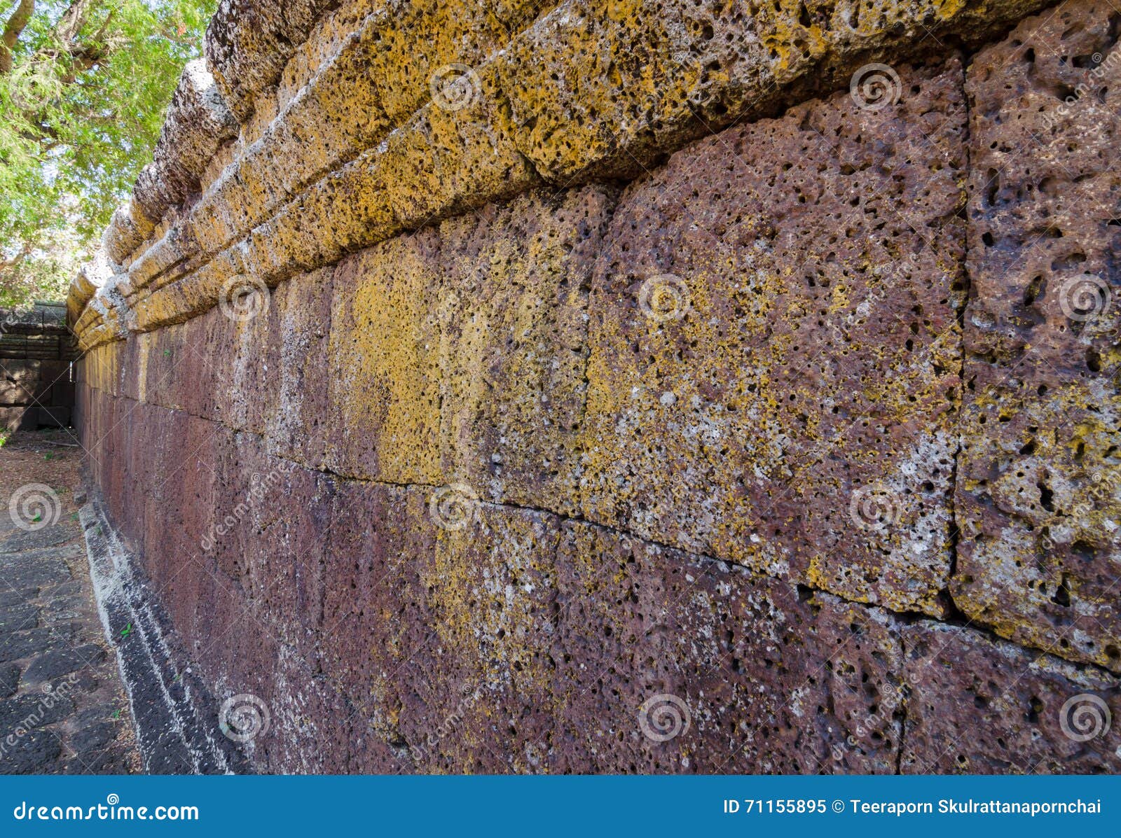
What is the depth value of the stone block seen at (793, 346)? 71.9 cm
